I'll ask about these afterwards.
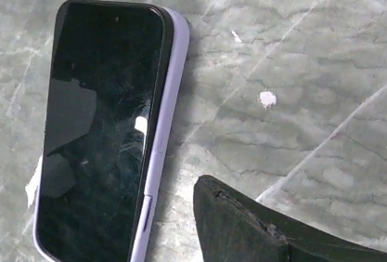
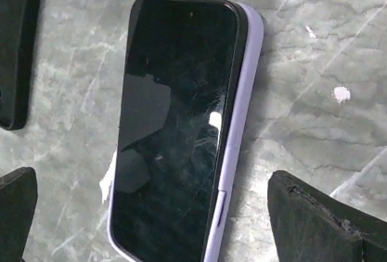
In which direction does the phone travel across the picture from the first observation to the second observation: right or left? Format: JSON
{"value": "right"}
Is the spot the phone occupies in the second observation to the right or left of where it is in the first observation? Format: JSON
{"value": "right"}
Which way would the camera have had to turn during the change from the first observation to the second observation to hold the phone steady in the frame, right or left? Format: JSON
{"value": "right"}
